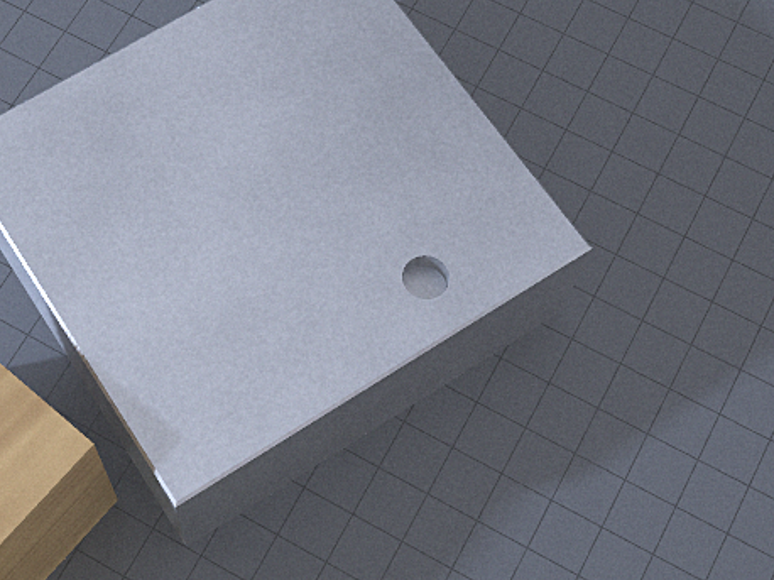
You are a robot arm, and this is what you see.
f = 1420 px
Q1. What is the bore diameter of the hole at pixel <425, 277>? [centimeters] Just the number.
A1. 0.7

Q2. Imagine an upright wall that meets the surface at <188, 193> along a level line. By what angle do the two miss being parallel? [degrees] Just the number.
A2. 90

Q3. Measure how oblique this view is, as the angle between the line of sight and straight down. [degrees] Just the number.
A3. 23

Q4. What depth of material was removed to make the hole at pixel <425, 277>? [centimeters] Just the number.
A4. 0.4

